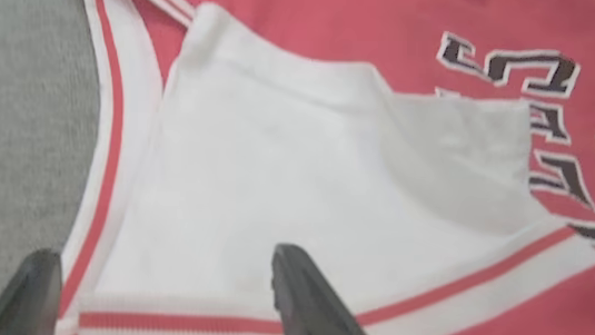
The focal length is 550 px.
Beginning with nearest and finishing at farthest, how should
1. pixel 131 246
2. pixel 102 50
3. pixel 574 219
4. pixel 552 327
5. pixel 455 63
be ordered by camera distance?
pixel 131 246 → pixel 552 327 → pixel 102 50 → pixel 574 219 → pixel 455 63

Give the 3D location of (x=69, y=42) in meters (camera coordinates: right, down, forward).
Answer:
(-0.080, -0.045, 0.186)

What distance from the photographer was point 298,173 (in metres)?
0.177

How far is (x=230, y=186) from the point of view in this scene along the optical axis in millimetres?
163

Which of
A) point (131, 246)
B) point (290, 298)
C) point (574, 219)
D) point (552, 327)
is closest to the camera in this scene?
point (290, 298)

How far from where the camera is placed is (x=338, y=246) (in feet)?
0.537

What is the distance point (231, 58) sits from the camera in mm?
194

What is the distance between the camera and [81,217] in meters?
0.143

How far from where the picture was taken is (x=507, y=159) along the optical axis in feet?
0.633

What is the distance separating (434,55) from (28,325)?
20.0 centimetres

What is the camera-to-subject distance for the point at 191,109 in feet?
0.574

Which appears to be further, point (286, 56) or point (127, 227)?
point (286, 56)

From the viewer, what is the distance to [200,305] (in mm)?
132

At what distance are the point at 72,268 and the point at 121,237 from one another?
1.5 cm

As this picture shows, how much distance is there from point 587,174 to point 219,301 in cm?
16.6

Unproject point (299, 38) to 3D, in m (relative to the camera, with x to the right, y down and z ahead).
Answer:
(0.000, -0.050, 0.224)

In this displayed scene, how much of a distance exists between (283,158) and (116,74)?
6.4 cm

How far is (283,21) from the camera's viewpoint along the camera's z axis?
0.228 metres

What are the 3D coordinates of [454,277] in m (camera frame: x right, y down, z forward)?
(0.042, 0.031, 0.163)

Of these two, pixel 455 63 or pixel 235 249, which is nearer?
pixel 235 249

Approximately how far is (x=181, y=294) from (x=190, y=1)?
12.6 cm

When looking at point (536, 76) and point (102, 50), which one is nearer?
point (102, 50)

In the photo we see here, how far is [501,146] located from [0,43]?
0.556 feet
